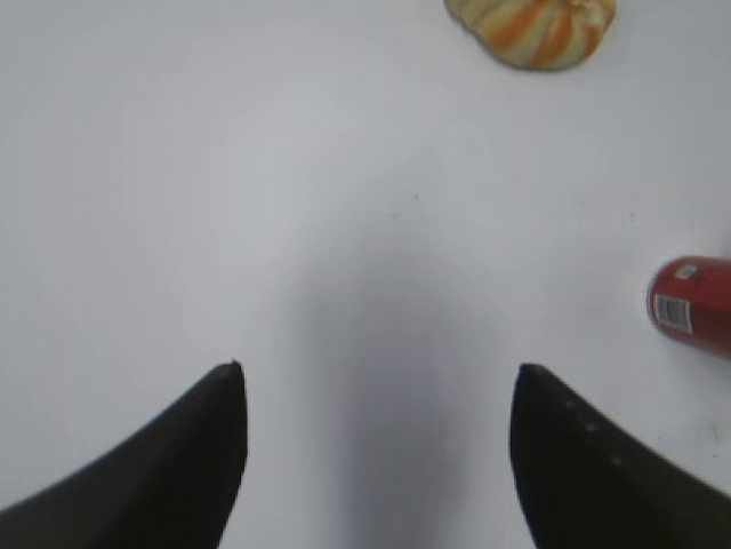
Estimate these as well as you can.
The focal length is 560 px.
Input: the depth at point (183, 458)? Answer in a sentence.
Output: I'd say 84 mm.
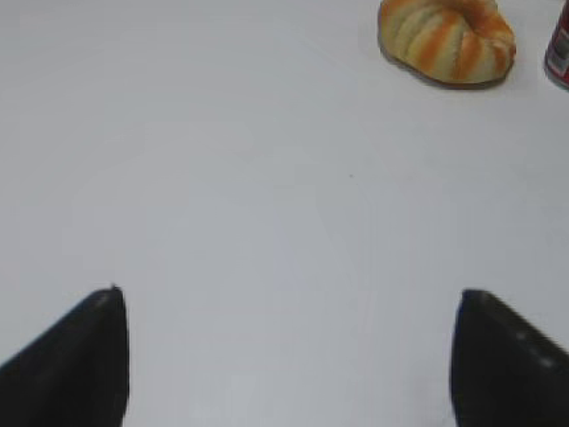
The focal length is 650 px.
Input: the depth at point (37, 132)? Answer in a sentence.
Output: I'd say 455 mm.
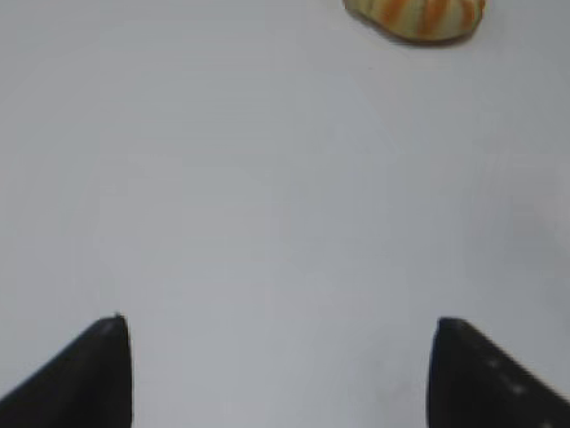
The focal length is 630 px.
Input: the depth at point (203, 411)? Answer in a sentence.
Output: I'd say 323 mm.
